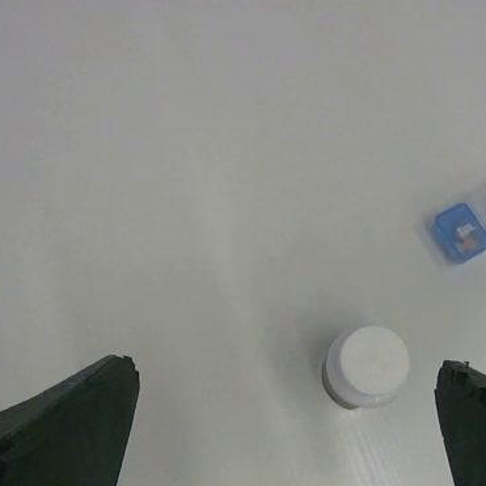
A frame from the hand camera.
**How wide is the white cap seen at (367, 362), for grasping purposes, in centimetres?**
4.8 centimetres

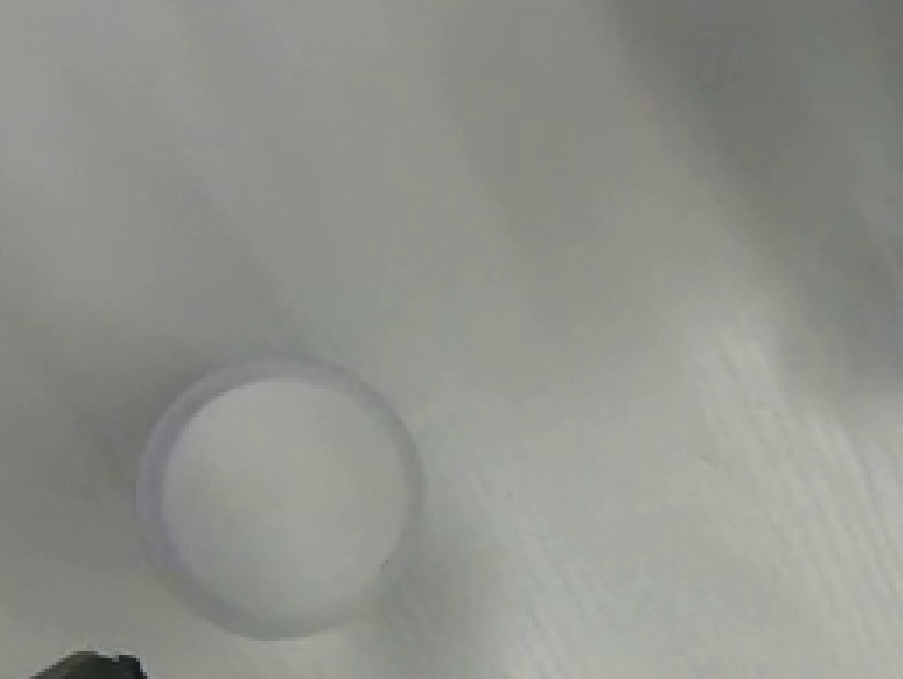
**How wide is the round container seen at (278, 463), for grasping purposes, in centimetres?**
4.5 centimetres

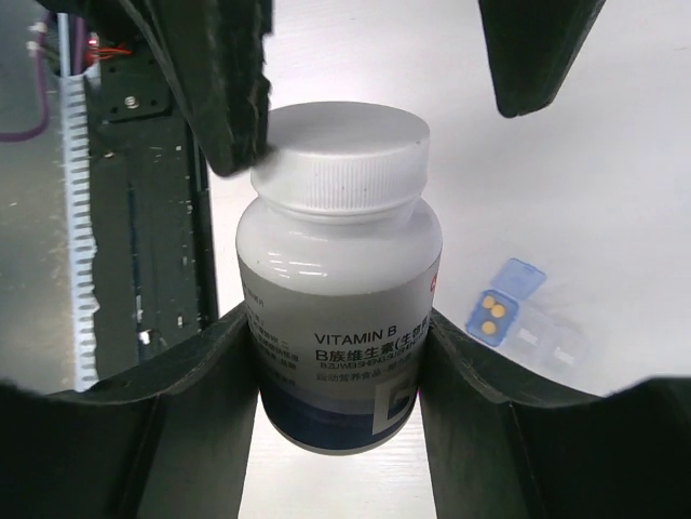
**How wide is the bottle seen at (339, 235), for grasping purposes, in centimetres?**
4.4 centimetres

